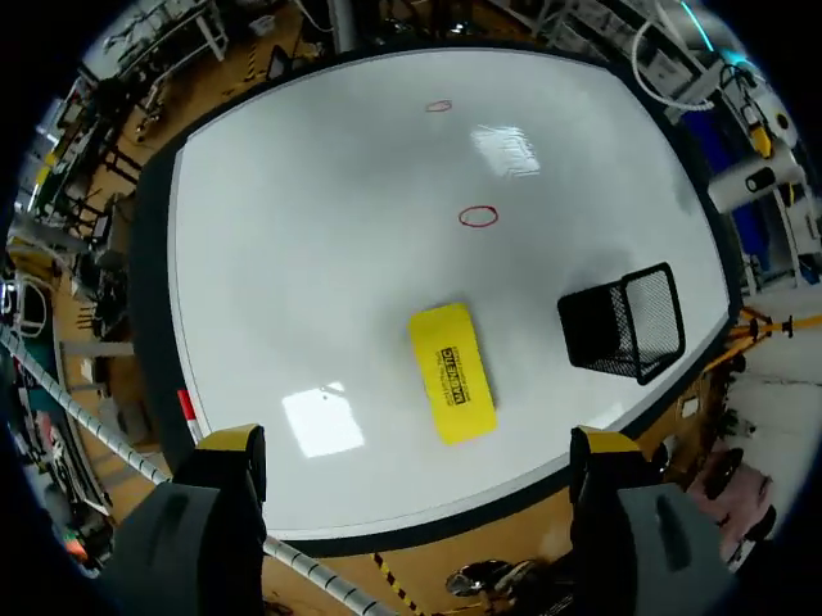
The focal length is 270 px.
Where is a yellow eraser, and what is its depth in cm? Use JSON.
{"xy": [443, 339], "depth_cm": 20.6}
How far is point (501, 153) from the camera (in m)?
0.25
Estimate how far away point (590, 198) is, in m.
0.25
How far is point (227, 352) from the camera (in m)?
0.22
